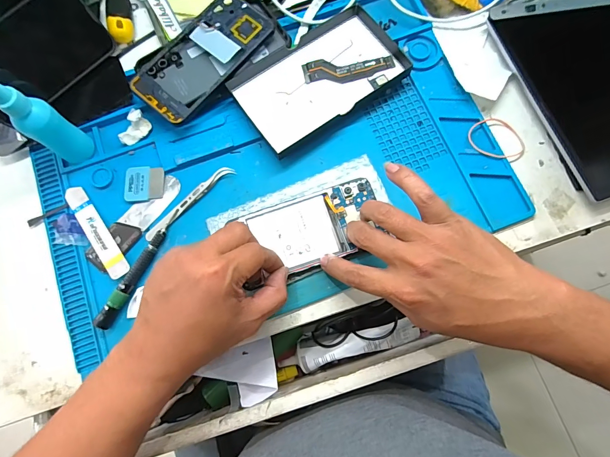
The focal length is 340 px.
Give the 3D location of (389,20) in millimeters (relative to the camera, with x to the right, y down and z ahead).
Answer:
(102, -249, 417)

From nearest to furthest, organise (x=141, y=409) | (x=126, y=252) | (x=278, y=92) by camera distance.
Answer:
(x=141, y=409) → (x=126, y=252) → (x=278, y=92)

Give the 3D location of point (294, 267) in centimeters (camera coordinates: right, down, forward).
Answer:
(-1.0, 3.8, 32.7)

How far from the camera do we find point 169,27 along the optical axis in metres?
0.406

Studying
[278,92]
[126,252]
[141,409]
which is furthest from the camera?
[278,92]

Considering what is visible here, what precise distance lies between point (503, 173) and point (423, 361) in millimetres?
211

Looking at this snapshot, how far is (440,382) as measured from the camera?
465 mm

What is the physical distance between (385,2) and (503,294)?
1.192ft

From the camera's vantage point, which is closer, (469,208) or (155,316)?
(155,316)

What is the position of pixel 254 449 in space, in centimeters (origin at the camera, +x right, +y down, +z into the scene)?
(-5.1, 22.4, 33.7)

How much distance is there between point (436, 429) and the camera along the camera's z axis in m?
0.285

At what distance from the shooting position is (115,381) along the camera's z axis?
0.245 metres

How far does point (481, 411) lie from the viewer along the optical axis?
0.458 m

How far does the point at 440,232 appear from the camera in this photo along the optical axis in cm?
25.9

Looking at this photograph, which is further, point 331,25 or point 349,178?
point 331,25

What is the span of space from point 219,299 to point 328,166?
0.196 meters

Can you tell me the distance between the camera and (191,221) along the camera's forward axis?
0.359 metres

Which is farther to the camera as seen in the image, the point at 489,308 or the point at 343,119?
the point at 343,119

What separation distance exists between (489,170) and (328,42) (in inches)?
8.95

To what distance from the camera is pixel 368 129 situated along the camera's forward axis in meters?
0.380

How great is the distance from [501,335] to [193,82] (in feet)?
1.270

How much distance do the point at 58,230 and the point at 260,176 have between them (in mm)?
219

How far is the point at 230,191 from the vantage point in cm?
36.7
